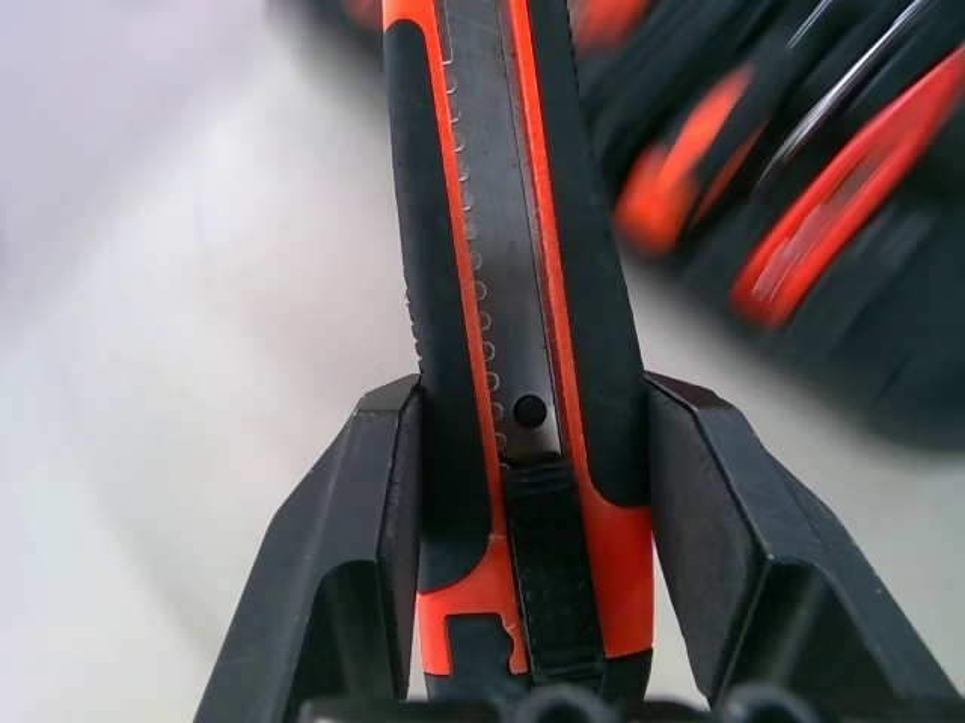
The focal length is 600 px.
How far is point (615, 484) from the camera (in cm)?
8.4
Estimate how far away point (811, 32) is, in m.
0.175
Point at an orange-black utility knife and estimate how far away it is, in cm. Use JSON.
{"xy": [537, 564], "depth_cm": 8.3}
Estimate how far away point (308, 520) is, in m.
0.064
